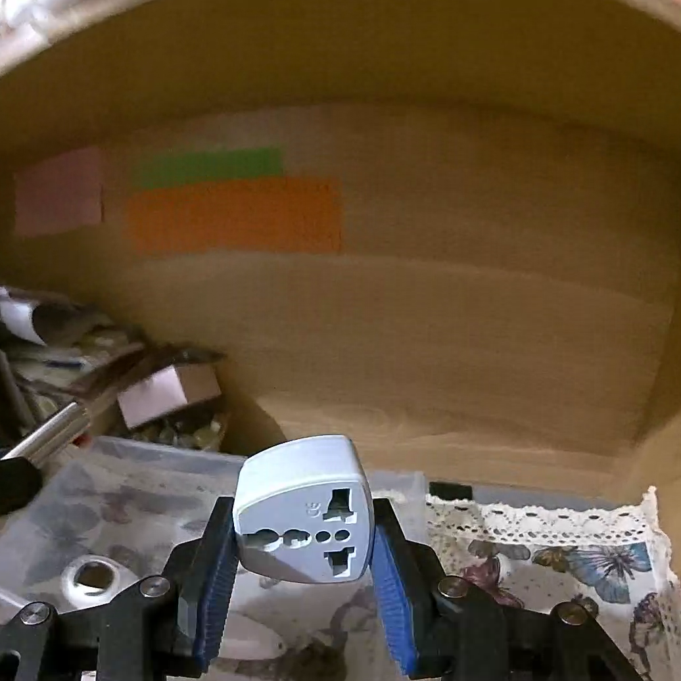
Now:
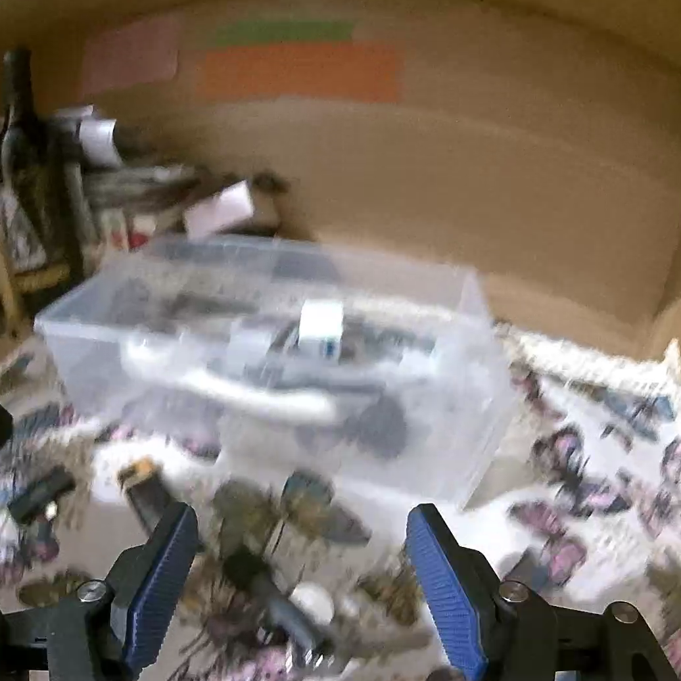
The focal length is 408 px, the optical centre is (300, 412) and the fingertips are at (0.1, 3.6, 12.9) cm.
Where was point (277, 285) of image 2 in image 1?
[217, 479]
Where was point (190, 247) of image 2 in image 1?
[124, 447]
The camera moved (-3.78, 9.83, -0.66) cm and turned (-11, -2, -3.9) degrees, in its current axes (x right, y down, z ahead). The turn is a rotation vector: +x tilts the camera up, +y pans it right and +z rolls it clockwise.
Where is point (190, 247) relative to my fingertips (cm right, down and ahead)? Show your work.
Same point in image 1: (124, 447)
Lens distortion: too large to triangulate
Depth ≈ 30.8 cm
Right of the camera ≈ -9.1 cm
Down from the camera ≈ -13.7 cm
From the fingertips = (right, down, depth) - fingertips = (-9.1, -13.7, 30.8) - (0.1, 3.6, 12.9) = (-9.2, -17.3, 17.9) cm
Is that point where the fingertips would close? no
